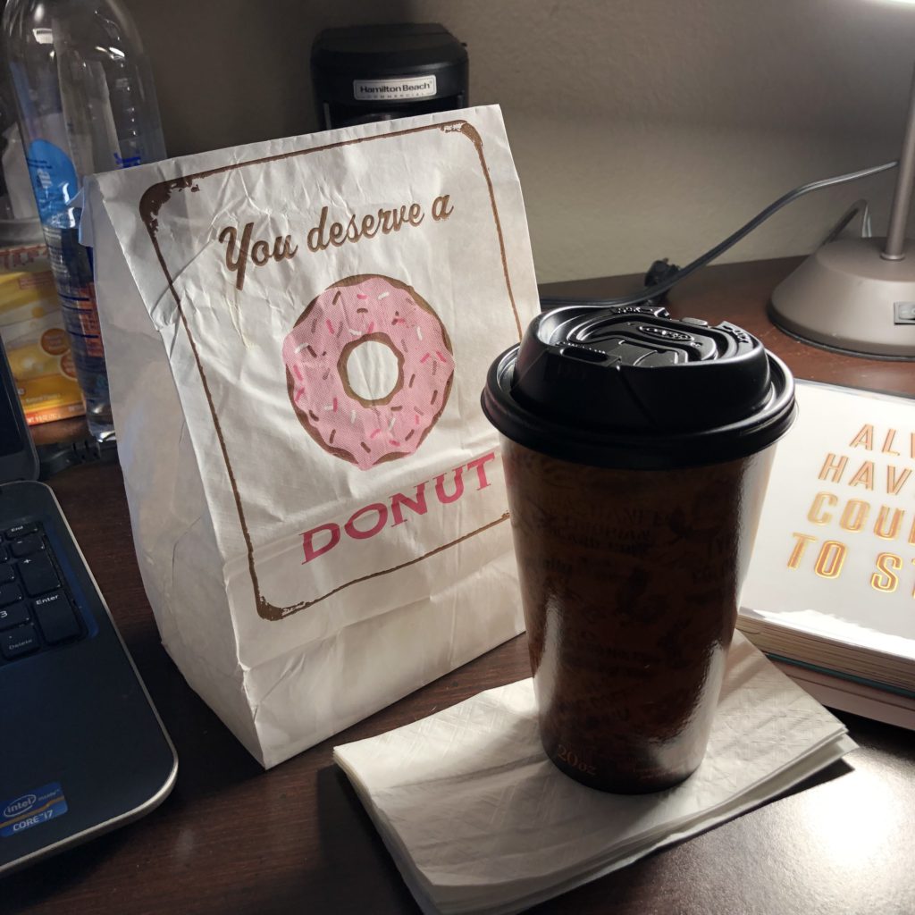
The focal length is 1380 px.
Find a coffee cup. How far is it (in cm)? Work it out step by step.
Location: (633, 526)
Opposite edges: (621, 790), (643, 310)
Apparent span = √((643 − 621)² + (790 − 310)²) = 481 px
Physical span ≈ 16.3 cm
Depth = focal length × physical span ÷ apparent span = 1380 × 16.3 ÷ 481 = 46.8 cm
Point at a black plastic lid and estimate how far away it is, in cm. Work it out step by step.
Location: (639, 390)
Opposite edges: (488, 382), (793, 396)
Apparent span = √((793 − 488)² + (396 − 382)²) = 305 px
Physical span ≈ 10.0 cm
Depth = focal length × physical span ÷ apparent span = 1380 × 10.0 ÷ 305 = 45.2 cm
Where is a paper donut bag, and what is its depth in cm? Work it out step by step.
Location: (315, 409)
Opposite edges: (311, 743), (320, 135)
Apparent span = √((320 − 311)² + (743 − 135)²) = 608 px
Physical span ≈ 23.8 cm
Depth = focal length × physical span ÷ apparent span = 1380 × 23.8 ÷ 608 = 54.0 cm
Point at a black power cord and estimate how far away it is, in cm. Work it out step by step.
Location: (677, 273)
Opposite edges: (542, 306), (897, 161)
Apparent span = √((897 − 542)² + (306 − 161)²) = 383 px
Physical span ≈ 24.0 cm
Depth = focal length × physical span ÷ apparent span = 1380 × 24.0 ÷ 383 = 86.5 cm
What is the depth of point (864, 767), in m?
0.53
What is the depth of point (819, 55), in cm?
88.1
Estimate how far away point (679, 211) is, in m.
0.93
